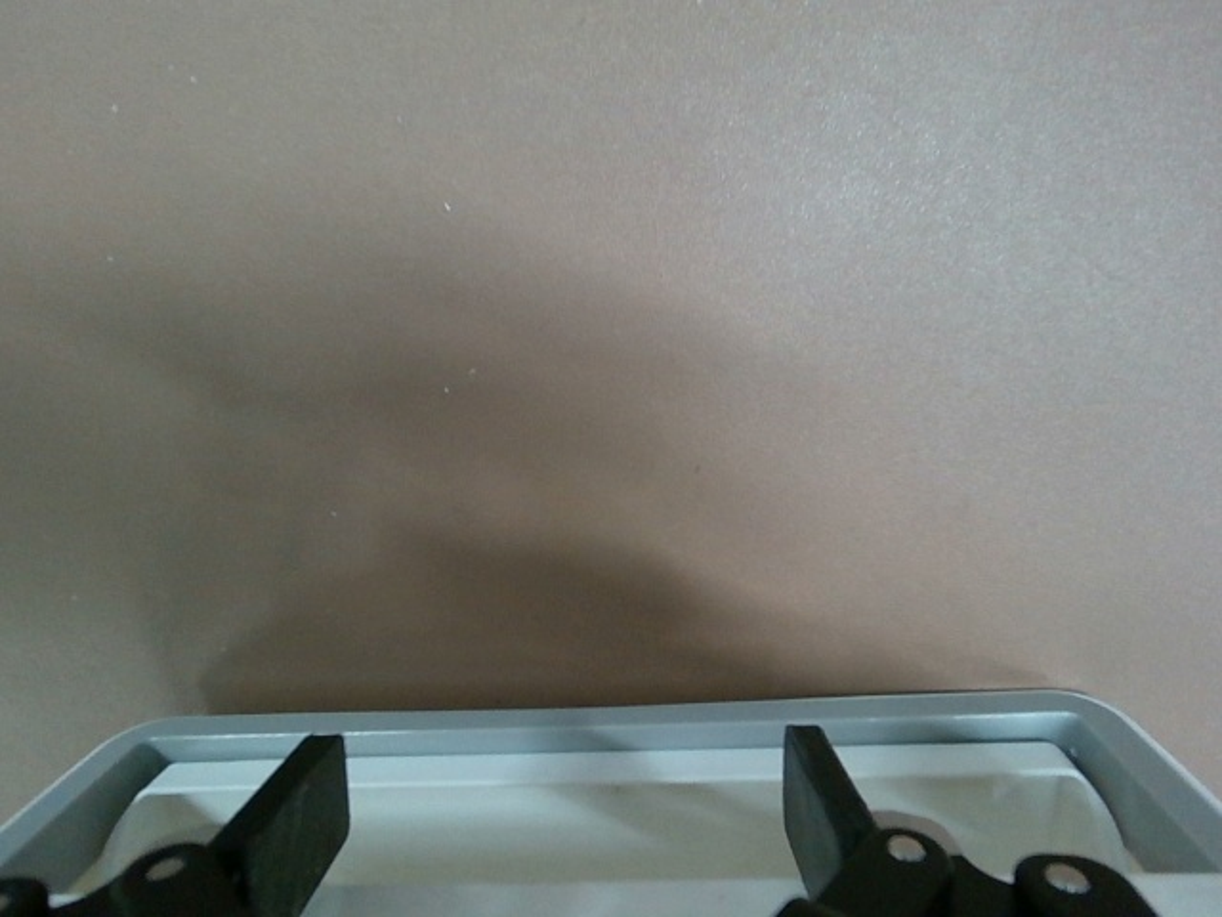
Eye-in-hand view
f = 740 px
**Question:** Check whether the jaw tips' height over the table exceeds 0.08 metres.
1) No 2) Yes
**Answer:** 1)

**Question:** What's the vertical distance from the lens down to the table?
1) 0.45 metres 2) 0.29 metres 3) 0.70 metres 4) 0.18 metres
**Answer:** 4)

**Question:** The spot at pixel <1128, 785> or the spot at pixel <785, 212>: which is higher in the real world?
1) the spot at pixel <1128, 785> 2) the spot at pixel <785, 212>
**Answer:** 1)

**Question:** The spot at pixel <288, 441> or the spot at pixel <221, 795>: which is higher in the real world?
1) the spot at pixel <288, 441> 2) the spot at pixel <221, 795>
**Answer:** 2)

